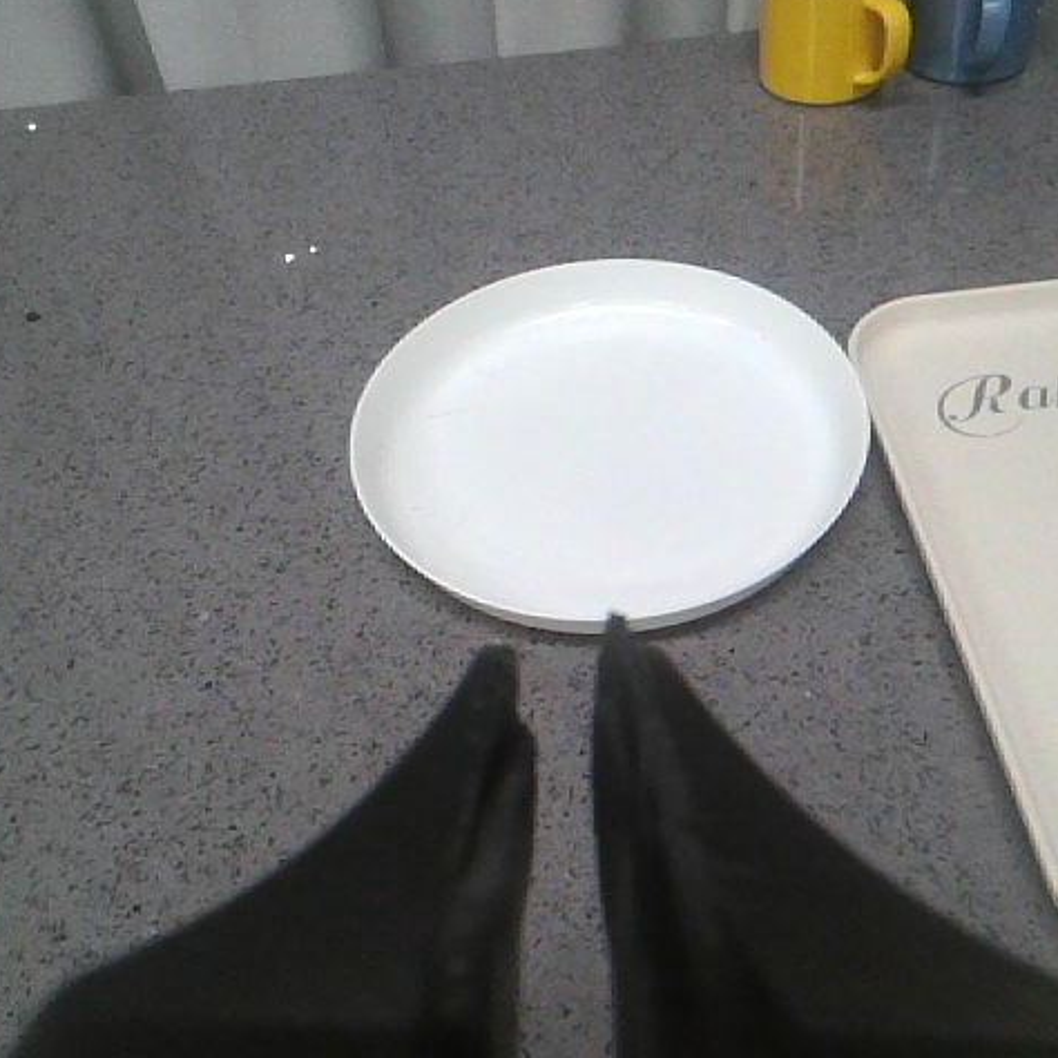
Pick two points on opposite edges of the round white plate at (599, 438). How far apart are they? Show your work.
Physical span ~ 18.1 cm
Opposite edges: (351, 463), (870, 428)
Apparent span = sqrt((870 - 351)**2 + (463 - 428)**2) = 520 px
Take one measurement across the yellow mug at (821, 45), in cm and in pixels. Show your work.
Physical span ~ 7.8 cm
Opposite edges: (760, 45), (907, 45)
Apparent span = 907 - 760 = 147 px
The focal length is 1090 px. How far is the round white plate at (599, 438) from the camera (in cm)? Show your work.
Distance = focal length * physical span / apparent span = 1090 * 18.1 / 520 = 37.9 cm
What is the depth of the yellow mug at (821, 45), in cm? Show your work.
Distance = focal length * physical span / apparent span = 1090 * 7.8 / 147 = 57.8 cm
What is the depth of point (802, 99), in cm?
57.4
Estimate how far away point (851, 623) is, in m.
0.344
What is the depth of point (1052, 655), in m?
0.324
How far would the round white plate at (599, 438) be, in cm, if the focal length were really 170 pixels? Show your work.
Distance = focal length * physical span / apparent span = 170 * 18.1 / 520 = 5.9 cm
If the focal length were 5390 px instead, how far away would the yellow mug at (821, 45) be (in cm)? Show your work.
Distance = focal length * physical span / apparent span = 5390 * 7.8 / 147 = 286.0 cm
